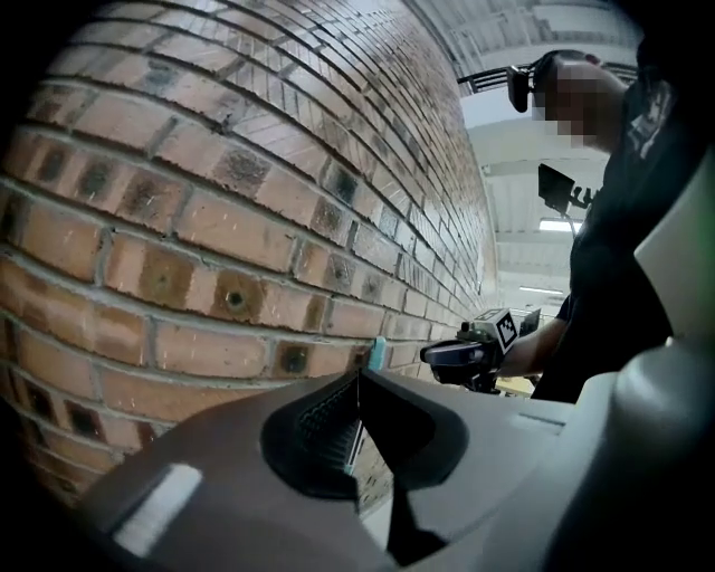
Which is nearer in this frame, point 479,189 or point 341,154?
point 341,154

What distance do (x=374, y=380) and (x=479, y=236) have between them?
52.59 inches

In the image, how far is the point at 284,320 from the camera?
0.580ft

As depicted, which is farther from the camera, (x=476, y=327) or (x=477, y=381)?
(x=476, y=327)

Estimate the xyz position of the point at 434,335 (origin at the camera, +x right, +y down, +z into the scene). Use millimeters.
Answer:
(245, 158, 496)

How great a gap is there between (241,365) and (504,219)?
339.4 cm

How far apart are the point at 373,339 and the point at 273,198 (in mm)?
256

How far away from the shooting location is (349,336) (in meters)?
0.246

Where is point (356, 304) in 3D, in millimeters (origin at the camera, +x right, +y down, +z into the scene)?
(0, 28, 252)

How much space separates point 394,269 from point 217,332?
11.13 inches

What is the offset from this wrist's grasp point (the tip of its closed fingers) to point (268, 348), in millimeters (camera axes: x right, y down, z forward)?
(-104, 15, 56)

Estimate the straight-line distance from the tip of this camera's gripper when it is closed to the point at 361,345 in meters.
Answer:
0.163

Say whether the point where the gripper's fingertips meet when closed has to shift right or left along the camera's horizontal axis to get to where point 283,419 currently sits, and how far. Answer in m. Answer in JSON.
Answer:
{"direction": "left", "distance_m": 0.036}

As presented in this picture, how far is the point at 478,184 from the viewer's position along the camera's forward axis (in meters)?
1.036

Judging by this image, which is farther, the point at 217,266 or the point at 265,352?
the point at 265,352

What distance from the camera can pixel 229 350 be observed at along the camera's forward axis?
0.138 m

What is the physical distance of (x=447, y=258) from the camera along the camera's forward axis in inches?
20.45

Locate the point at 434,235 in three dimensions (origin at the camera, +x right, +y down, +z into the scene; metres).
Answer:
(0.212, -0.140, 0.427)

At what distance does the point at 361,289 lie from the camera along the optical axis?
0.255 metres

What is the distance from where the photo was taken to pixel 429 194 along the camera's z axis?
1.301 feet

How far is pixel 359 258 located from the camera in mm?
246

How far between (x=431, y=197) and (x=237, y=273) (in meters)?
0.477

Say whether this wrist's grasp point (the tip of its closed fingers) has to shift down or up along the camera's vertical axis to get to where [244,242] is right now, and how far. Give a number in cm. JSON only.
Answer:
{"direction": "up", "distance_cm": 9.5}

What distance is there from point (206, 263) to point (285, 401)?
13.7 centimetres

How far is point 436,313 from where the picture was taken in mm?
486

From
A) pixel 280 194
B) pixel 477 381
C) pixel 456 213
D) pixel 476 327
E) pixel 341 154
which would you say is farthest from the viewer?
pixel 456 213

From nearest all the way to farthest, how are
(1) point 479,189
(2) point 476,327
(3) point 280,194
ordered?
1. (3) point 280,194
2. (2) point 476,327
3. (1) point 479,189
